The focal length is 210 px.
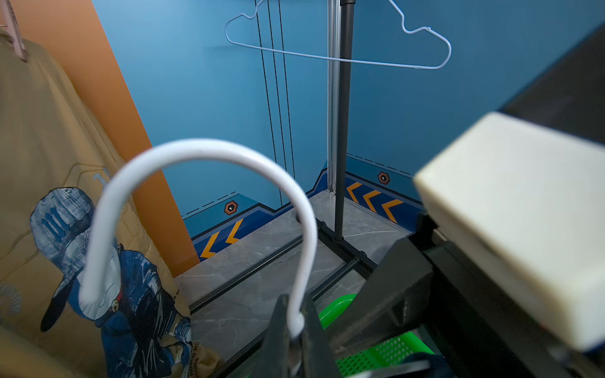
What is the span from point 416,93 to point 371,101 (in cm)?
14.0

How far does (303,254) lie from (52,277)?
28.0 cm

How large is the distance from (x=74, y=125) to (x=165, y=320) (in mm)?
358

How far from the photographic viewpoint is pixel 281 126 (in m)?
0.691

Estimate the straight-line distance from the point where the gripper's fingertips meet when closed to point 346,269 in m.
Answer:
0.488

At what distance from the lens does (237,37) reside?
0.518m

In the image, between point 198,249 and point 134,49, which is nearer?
point 134,49

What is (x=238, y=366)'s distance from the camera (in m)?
0.403

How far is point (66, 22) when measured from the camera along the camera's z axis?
34.4cm

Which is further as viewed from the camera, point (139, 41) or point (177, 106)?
point (177, 106)

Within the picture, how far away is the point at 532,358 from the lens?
6.9 centimetres

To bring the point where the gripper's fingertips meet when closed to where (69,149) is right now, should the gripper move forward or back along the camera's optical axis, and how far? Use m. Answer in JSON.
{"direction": "forward", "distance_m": 0.195}

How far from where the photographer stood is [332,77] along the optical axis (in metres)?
0.741

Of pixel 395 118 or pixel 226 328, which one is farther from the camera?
pixel 395 118

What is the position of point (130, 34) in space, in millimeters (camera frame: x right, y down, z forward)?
(-311, -266, 397)

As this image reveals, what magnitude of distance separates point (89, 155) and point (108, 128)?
0.134 m

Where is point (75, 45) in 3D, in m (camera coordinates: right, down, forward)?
(-0.374, -0.223, 0.358)

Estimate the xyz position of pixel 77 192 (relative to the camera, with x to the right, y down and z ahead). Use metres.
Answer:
(-0.290, 0.008, 0.281)

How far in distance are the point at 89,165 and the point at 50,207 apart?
0.344ft

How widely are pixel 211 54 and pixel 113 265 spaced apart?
443mm

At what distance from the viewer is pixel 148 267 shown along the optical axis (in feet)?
1.312

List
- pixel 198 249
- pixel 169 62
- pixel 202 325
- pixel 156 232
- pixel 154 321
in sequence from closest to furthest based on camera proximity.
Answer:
pixel 154 321 < pixel 169 62 < pixel 202 325 < pixel 156 232 < pixel 198 249

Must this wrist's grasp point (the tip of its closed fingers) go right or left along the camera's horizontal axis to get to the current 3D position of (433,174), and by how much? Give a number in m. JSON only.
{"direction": "right", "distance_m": 0.029}

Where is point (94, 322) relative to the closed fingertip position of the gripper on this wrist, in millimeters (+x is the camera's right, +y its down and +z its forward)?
(-234, 98, 149)

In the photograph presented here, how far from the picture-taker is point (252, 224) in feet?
2.449

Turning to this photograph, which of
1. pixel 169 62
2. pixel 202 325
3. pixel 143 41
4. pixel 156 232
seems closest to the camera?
pixel 143 41

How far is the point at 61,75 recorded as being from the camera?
1.031ft
